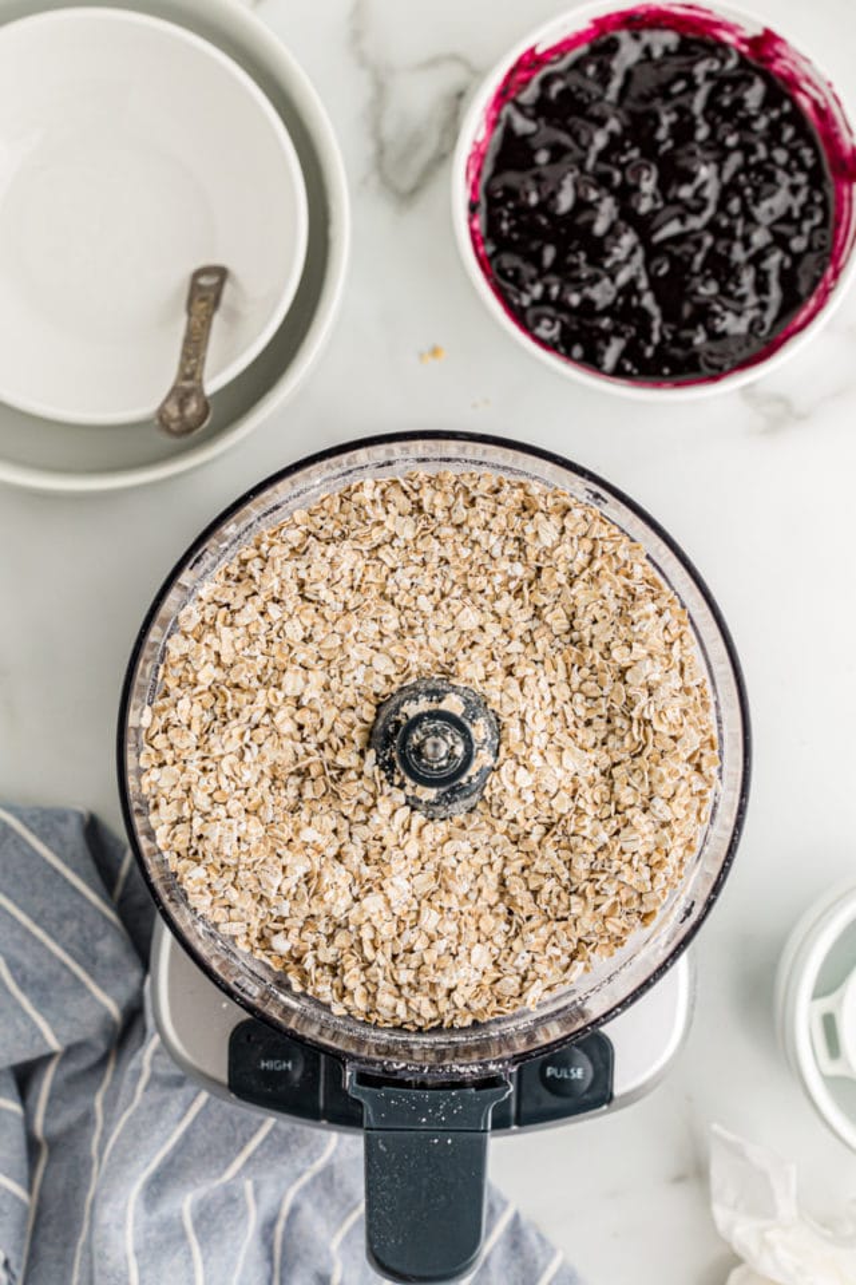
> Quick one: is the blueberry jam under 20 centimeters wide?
yes
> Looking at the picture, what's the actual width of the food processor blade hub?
4.0 centimeters
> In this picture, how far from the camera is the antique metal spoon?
72.6 centimeters
